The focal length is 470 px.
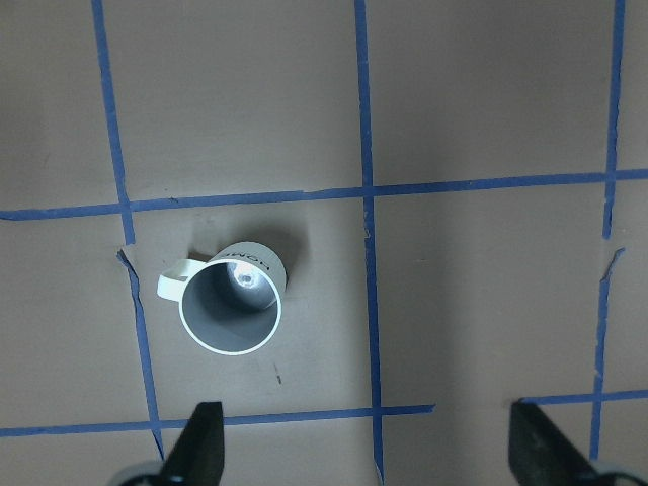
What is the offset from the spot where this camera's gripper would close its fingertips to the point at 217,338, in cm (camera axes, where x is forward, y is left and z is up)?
(25.1, 10.8, -2.5)

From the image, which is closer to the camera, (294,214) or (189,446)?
(189,446)

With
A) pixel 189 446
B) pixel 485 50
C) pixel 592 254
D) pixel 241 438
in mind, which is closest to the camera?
pixel 189 446

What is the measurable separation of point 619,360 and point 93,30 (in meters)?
0.625

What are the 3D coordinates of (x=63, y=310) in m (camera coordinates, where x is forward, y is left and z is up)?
(0.485, 0.273, -0.068)

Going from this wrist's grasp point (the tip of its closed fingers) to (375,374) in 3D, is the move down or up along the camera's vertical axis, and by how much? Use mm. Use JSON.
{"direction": "down", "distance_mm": 81}

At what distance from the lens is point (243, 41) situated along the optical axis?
43.8 centimetres

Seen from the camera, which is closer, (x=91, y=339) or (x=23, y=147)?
(x=23, y=147)

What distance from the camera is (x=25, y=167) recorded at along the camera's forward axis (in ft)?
1.500

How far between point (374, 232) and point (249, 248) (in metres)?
0.126

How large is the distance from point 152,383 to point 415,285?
0.298m

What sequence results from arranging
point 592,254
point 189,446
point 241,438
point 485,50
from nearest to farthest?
1. point 189,446
2. point 485,50
3. point 592,254
4. point 241,438

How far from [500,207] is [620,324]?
0.185m

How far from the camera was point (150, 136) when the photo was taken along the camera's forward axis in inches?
17.84

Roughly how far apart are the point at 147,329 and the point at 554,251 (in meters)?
0.428

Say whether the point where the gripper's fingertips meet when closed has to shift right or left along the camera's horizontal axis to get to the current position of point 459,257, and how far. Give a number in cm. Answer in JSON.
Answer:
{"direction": "right", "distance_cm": 12.3}

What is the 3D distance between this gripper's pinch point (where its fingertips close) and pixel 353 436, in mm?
388

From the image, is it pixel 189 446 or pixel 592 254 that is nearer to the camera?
pixel 189 446

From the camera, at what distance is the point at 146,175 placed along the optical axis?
46.0cm

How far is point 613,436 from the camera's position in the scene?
0.520 metres

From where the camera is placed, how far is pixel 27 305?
1.587ft

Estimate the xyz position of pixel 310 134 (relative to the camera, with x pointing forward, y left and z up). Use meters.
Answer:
(0.454, 0.016, 0.107)

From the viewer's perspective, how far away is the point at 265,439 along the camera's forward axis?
1.693ft

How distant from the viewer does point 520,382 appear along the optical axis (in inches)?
19.93

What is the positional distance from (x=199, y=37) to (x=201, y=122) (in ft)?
0.249

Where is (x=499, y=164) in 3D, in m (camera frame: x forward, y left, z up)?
(0.462, -0.170, 0.079)

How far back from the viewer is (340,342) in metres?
0.495
